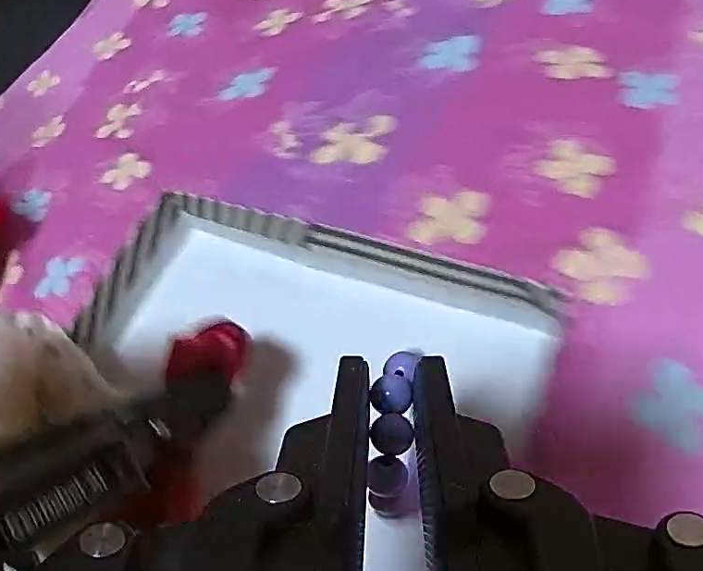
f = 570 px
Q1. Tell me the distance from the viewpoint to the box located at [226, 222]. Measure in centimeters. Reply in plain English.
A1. The box located at [226, 222] is at a depth of 30.4 centimeters.

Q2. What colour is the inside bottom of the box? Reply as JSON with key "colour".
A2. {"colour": "white"}

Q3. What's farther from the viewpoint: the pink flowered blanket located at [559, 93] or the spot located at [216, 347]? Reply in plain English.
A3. In this photo, of the pink flowered blanket located at [559, 93] and the spot located at [216, 347], the more distant one is the pink flowered blanket.

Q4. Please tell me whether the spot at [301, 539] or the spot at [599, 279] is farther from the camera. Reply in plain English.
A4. From the camera's viewpoint, the farther of the spot at [301, 539] and the spot at [599, 279] is the spot at [599, 279].

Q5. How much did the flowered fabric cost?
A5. The photo can't tell.

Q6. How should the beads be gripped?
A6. Close the jaws gently around them and lift slowly so none slip out.

